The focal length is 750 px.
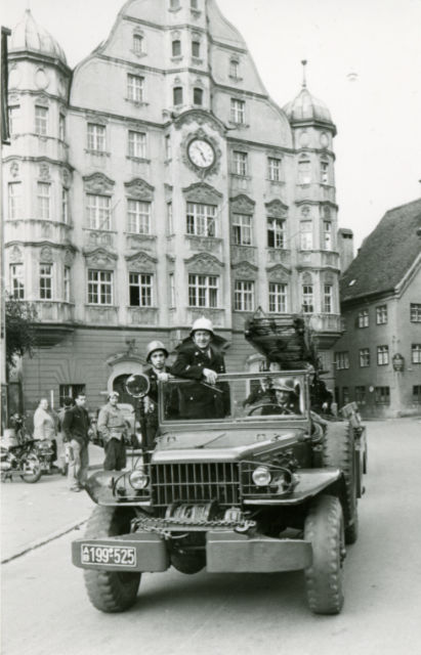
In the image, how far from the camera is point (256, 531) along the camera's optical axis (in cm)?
564

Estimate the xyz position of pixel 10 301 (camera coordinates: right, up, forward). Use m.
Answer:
(-6.69, 0.88, 25.03)

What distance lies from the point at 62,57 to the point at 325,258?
16.6 m

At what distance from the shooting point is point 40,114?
106 ft

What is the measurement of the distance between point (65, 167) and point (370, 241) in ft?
87.9

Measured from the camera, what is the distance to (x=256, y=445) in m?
6.05

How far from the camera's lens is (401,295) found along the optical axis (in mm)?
44469

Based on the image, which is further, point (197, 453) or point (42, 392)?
point (42, 392)

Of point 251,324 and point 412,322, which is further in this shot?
point 412,322

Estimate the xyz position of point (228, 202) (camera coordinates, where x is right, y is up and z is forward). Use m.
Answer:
(0.92, 6.25, 37.22)

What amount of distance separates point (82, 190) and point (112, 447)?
21.9m

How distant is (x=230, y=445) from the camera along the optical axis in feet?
20.7

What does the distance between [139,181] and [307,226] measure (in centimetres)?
1010

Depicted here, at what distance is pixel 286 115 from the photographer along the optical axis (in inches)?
1598

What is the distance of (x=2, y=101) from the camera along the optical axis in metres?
10.8

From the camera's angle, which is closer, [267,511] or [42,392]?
[267,511]

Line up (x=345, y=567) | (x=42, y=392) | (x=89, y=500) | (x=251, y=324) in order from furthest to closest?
(x=42, y=392) → (x=251, y=324) → (x=89, y=500) → (x=345, y=567)

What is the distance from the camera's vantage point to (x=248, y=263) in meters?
37.9

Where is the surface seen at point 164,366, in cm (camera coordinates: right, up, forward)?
(-50, -42, 803)

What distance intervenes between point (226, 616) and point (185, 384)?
240 cm

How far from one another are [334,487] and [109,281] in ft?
93.1

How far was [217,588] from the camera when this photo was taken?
6.38m

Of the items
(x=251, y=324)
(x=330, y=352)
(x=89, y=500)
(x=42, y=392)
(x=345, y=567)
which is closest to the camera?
(x=345, y=567)
